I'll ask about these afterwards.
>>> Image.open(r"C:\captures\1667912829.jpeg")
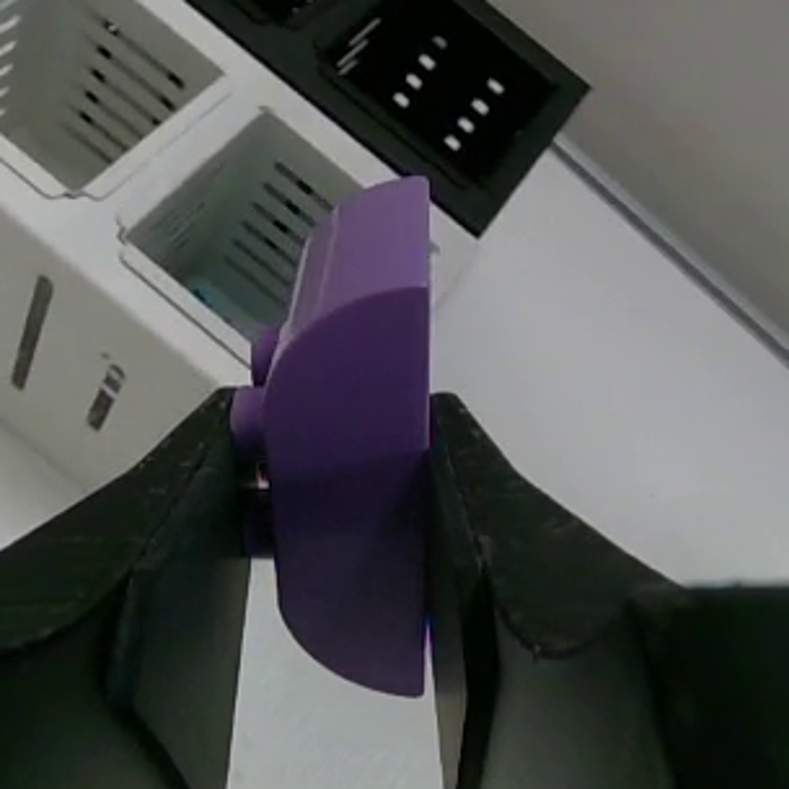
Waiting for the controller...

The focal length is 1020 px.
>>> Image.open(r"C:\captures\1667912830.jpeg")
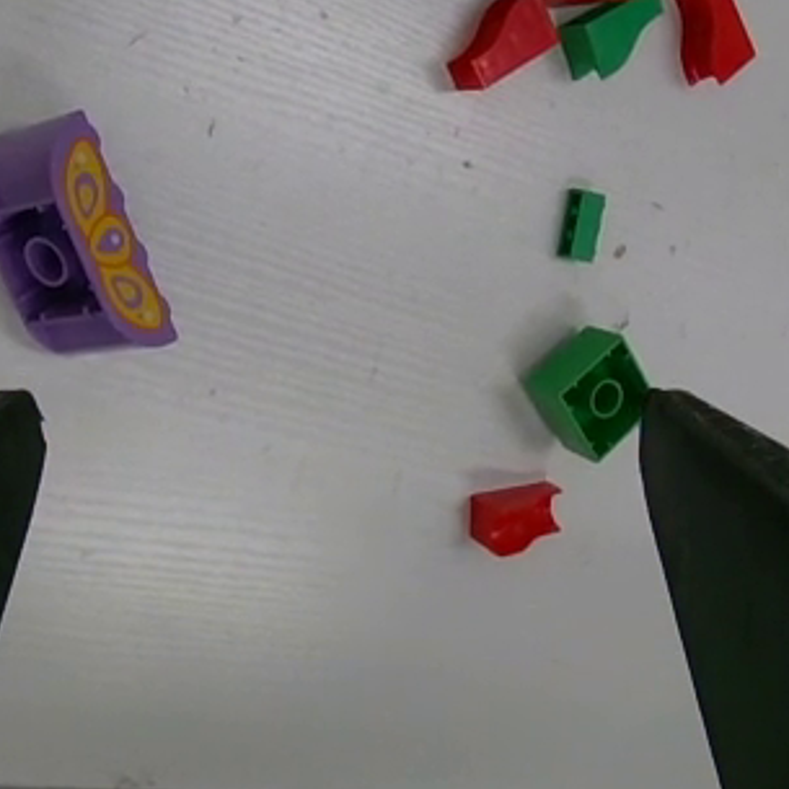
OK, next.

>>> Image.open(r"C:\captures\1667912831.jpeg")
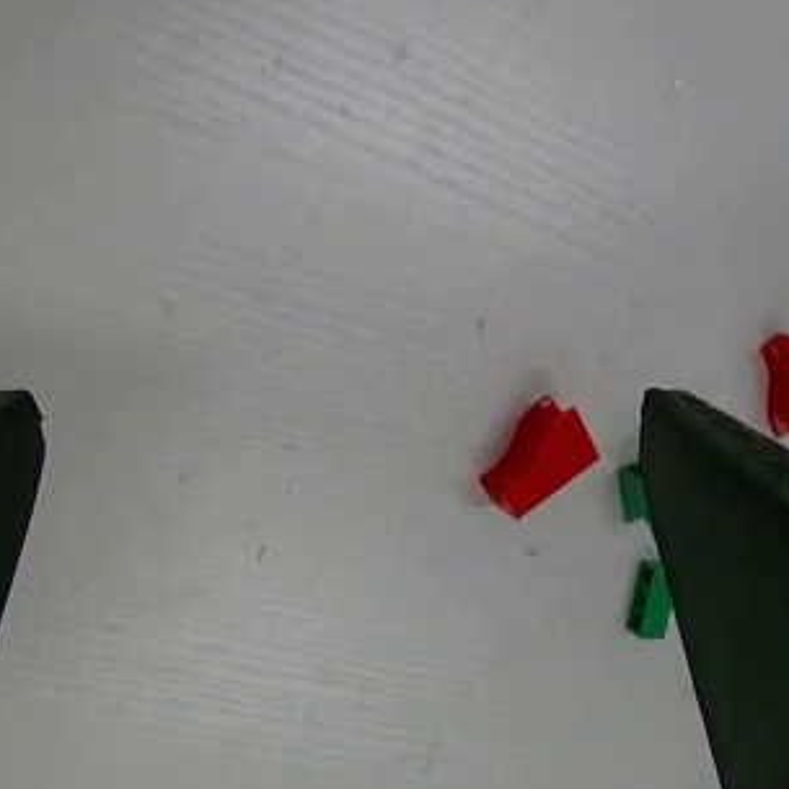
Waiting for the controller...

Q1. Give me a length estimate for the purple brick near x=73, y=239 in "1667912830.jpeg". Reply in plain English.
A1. 2.3 in or so.

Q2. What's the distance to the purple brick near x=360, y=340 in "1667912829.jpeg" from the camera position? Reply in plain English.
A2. 4.4 in, roughly.

